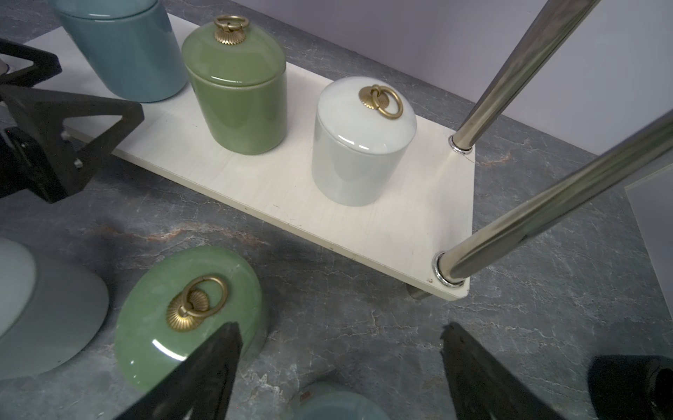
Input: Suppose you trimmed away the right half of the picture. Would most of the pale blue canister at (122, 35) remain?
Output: yes
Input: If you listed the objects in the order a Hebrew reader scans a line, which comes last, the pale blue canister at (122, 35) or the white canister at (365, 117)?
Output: the pale blue canister
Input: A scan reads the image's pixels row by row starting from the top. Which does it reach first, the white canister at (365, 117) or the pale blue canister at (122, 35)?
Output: the pale blue canister
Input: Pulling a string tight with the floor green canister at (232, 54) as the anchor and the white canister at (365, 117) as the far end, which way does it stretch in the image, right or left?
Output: right
